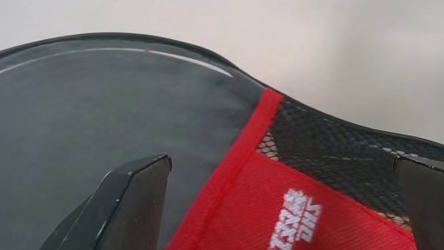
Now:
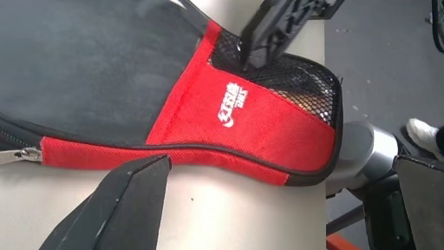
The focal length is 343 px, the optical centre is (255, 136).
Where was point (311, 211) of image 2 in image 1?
out of view
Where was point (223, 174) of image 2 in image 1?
out of view
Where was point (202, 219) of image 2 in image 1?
out of view
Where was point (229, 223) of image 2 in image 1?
out of view
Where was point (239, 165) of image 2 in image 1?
out of view
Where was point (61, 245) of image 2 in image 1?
on the gripper
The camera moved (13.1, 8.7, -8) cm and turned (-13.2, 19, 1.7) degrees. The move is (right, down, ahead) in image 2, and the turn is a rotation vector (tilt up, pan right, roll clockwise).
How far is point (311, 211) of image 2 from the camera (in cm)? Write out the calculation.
In image 1: out of view, so can't triangulate
Depth ≈ 23.4 cm
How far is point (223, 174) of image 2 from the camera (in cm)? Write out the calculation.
In image 1: out of view, so can't triangulate
Depth ≈ 22.7 cm
